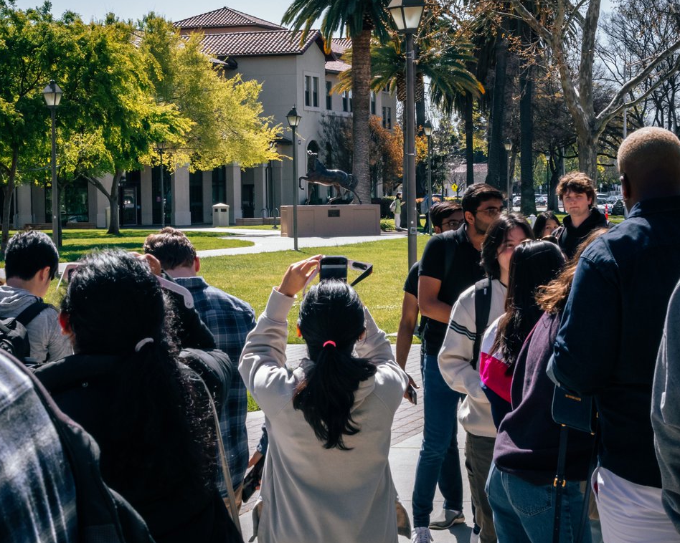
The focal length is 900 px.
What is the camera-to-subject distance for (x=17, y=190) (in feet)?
185

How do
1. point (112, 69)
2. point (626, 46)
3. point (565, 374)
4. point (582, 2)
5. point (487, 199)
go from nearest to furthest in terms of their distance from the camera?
1. point (565, 374)
2. point (487, 199)
3. point (582, 2)
4. point (112, 69)
5. point (626, 46)

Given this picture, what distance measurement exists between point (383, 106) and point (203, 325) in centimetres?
7544

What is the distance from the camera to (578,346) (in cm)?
279

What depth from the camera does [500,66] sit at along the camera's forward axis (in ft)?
118

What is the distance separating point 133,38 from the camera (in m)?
50.5

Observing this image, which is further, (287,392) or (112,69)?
(112,69)

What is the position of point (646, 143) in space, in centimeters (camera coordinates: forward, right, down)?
(307, 104, -43)

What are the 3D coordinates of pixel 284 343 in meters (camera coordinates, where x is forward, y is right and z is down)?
(3.39, -0.21, 0.27)

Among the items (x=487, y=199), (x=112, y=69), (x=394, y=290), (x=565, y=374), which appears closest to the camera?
(x=565, y=374)

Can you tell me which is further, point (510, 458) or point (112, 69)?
point (112, 69)

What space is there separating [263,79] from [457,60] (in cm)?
2034

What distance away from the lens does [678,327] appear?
221cm

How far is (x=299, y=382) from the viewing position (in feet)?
9.99

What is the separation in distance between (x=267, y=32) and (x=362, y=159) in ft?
89.1

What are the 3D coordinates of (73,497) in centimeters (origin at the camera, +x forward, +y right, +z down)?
(145, -44, 37)

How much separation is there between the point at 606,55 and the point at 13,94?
714 inches

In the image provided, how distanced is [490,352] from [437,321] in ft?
6.17

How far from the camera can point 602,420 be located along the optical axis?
290 cm

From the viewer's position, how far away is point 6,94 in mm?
28570

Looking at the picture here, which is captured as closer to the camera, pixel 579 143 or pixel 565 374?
pixel 565 374

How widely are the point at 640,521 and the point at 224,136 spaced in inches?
1885

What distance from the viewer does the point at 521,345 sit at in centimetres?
351
